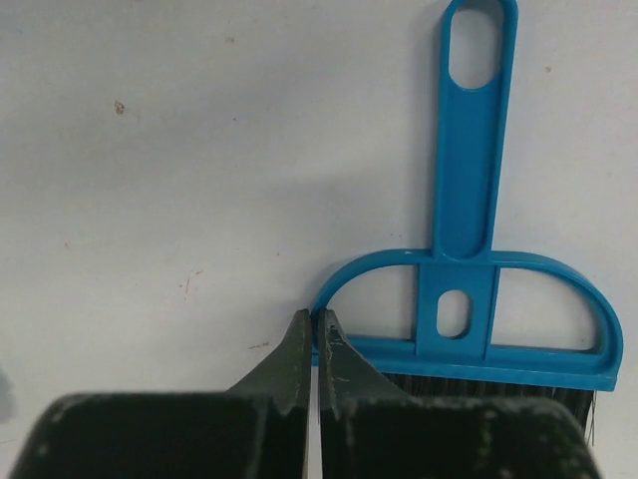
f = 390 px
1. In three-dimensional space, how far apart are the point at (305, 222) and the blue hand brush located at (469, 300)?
6.5 centimeters
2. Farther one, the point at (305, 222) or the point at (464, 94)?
the point at (305, 222)
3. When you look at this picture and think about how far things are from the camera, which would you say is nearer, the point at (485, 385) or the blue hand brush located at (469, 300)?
the point at (485, 385)
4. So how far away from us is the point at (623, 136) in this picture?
11.0 centimeters
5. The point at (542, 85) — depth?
10.8 centimeters
